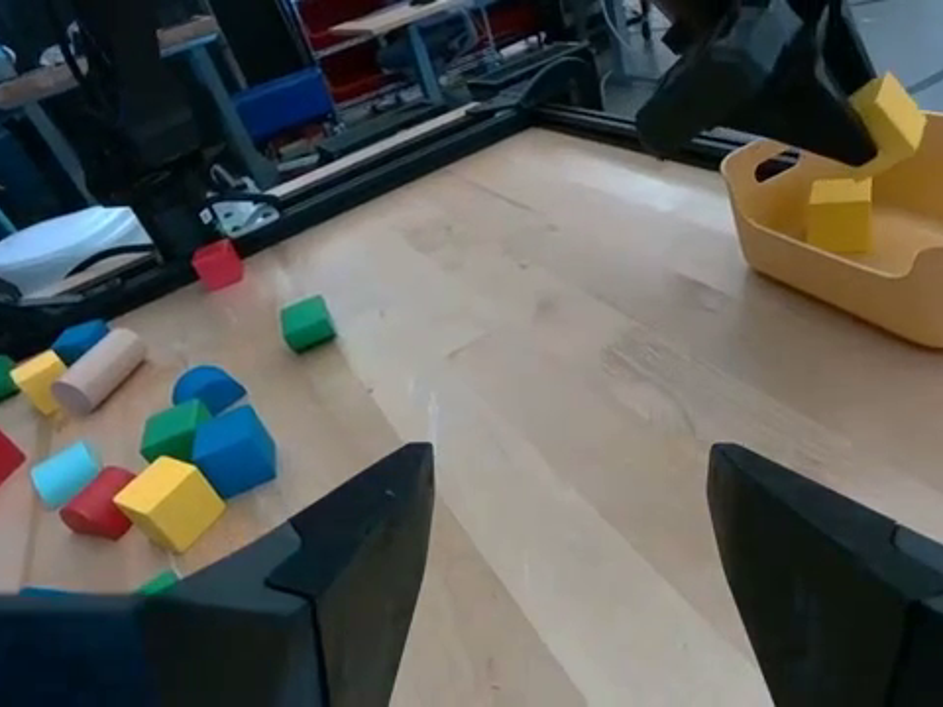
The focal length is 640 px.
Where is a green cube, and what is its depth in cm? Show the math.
Location: (307, 330)
Edges: (284, 332), (328, 316)
Size in the image = sqrt((328 - 284)^2 + (332 - 316)^2) = 47 px
Physical size: about 3.0 cm
Distance from the camera = focal length * physical size / size in the image = 640 * 3.0 / 47 = 40.9 cm
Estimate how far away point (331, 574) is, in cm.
6.4
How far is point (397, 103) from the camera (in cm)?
356.3
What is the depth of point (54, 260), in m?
1.575
